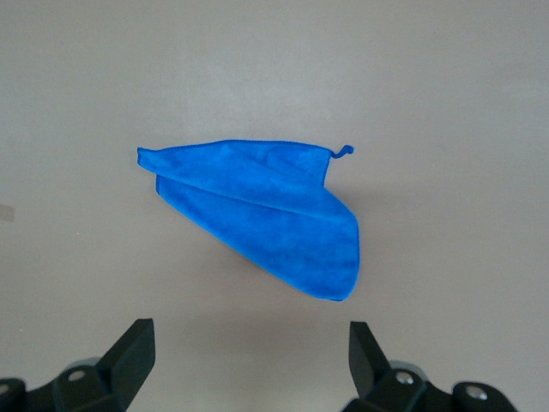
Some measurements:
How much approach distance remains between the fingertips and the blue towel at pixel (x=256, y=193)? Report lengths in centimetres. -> The fingertips would come level with the blue towel at pixel (x=256, y=193) after a forward move of 32.5 cm.
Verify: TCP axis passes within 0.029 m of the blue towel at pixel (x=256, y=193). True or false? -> false
